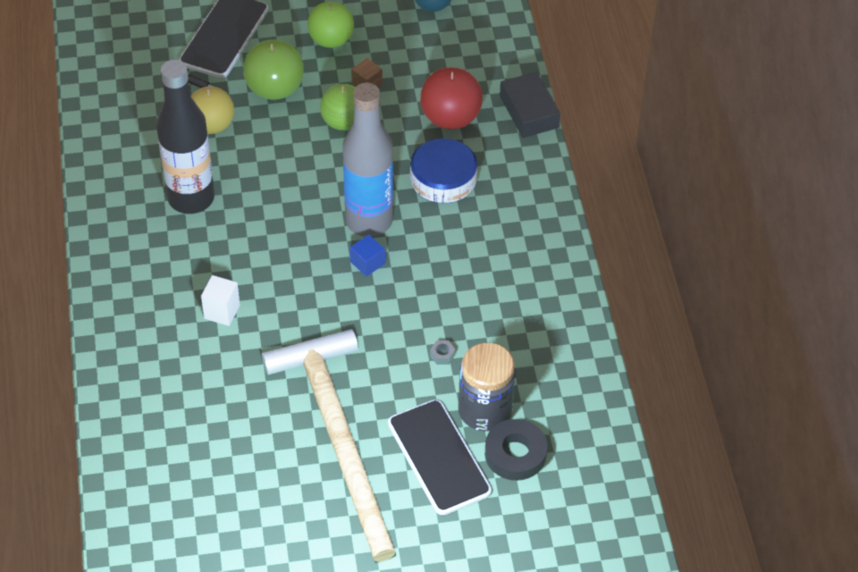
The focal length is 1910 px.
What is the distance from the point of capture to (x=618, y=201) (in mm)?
3563

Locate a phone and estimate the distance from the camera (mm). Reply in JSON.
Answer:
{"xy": [439, 457], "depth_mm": 2179}

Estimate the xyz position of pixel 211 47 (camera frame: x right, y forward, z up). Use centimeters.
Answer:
(-29.2, 256.4, 31.9)

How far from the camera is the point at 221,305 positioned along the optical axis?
2.268 meters

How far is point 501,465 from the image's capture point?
7.089ft

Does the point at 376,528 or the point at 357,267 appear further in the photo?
the point at 357,267

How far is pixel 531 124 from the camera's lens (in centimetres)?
246.8

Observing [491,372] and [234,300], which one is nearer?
[491,372]

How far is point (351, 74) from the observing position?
8.281 ft

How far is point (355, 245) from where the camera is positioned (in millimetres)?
2334

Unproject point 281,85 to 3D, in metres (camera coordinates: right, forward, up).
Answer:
(-0.190, 2.474, 0.260)

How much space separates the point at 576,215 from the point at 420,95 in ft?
0.852

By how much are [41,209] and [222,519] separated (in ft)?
5.034

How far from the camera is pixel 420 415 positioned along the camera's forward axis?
7.261ft

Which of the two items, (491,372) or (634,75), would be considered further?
(634,75)

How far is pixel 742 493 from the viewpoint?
3162mm

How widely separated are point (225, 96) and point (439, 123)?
0.277 meters

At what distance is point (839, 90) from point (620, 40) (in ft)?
4.608
